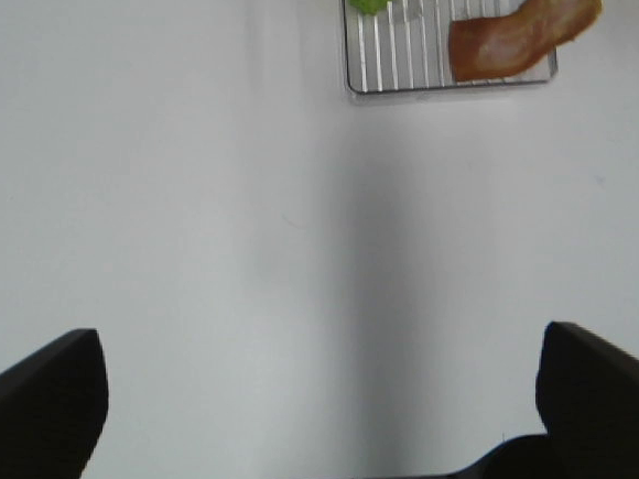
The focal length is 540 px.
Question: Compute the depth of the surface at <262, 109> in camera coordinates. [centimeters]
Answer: 38.3 centimeters

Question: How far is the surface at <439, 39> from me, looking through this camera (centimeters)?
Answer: 38.6 centimeters

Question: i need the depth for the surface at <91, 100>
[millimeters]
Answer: 380 millimeters

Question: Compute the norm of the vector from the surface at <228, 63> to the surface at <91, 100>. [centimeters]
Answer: 9.8 centimeters

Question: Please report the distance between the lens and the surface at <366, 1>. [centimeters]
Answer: 37.0 centimeters

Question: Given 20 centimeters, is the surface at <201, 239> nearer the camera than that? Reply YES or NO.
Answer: NO

